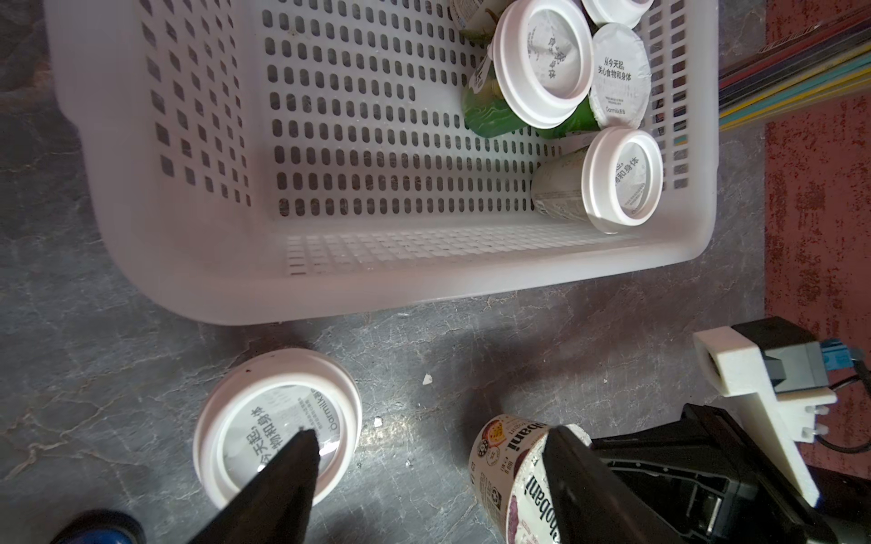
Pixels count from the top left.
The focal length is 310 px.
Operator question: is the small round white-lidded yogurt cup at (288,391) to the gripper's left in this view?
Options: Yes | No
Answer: Yes
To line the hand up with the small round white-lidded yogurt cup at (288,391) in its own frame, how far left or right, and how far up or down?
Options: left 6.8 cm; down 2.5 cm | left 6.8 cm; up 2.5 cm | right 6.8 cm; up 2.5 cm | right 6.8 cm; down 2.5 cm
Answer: left 6.8 cm; down 2.5 cm
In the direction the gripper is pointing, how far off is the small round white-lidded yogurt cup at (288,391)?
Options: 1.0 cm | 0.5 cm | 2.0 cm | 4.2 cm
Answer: 4.2 cm
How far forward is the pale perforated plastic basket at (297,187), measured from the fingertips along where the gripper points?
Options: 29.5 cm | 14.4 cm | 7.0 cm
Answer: 14.4 cm
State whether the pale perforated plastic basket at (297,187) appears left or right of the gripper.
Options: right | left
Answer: left
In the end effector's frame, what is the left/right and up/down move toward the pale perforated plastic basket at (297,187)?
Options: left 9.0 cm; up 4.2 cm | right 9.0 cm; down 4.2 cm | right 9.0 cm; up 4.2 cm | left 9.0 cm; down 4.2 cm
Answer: left 9.0 cm; up 4.2 cm
